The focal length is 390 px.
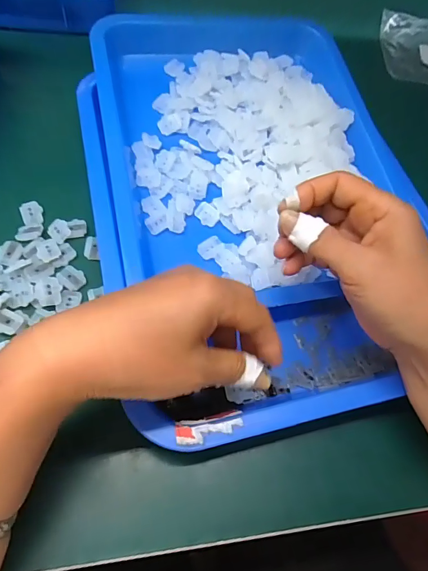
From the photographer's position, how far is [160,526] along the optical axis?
0.808 feet

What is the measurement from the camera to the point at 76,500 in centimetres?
24.2

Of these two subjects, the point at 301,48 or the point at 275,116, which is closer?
the point at 275,116

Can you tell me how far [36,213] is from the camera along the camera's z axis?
345 millimetres

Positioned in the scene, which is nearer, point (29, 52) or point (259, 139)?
point (259, 139)

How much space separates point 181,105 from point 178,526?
1.198 ft

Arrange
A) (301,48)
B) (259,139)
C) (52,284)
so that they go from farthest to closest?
(301,48) > (259,139) > (52,284)

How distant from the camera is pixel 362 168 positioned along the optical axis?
387mm

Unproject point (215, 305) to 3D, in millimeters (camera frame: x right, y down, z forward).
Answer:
(1, 10, 200)

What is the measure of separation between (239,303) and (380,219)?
10.0 centimetres

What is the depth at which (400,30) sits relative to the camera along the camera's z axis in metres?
0.614

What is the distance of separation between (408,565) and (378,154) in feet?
1.584

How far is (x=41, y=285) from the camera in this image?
296mm

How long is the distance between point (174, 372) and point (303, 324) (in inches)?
6.28

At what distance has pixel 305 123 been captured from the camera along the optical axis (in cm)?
38.2

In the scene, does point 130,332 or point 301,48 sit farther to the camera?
point 301,48

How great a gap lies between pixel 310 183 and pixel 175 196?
142mm

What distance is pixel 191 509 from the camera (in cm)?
25.1

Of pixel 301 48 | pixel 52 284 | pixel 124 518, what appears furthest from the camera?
pixel 301 48

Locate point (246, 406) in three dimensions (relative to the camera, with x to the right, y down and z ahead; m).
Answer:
(0.024, 0.088, 0.283)

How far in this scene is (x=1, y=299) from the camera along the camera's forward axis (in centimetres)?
29.0

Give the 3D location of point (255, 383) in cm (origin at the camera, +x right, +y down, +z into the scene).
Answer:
(2.6, 6.0, 23.8)

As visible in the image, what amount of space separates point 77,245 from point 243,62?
27.2 cm
